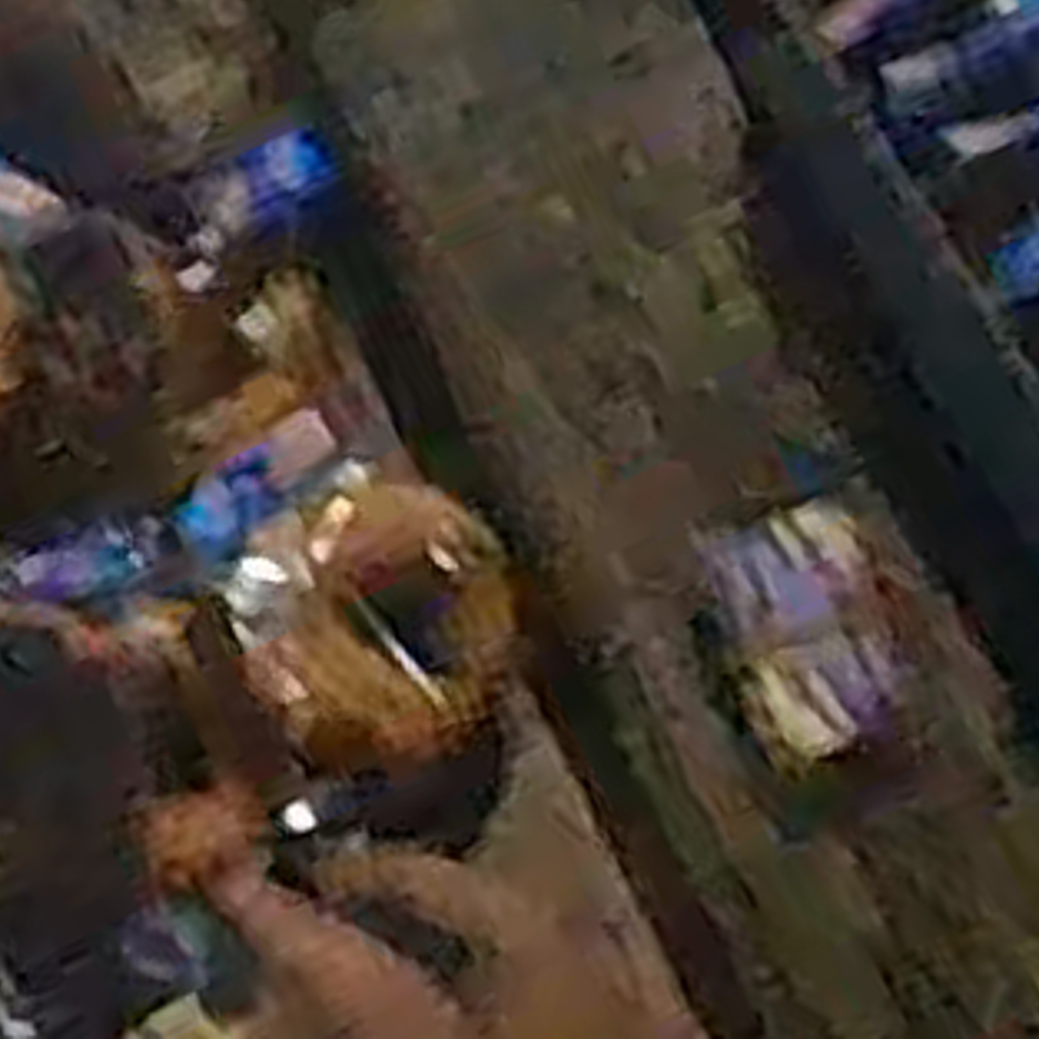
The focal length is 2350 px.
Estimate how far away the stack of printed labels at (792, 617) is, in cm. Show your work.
Endpoints: (780, 509), (839, 756)
Actual size: about 6.5 cm
Apparent size = sqrt((839 - 780)^2 + (756 - 509)^2) = 254 px
Depth = focal length * actual size / apparent size = 2350 * 6.5 / 254 = 60.1 cm
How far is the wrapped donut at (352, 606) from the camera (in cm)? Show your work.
Endpoints: (229, 620), (519, 620)
Actual size: about 7.8 cm
Apparent size = 519 - 229 = 290 px
Depth = focal length * actual size / apparent size = 2350 * 7.8 / 290 = 63.2 cm
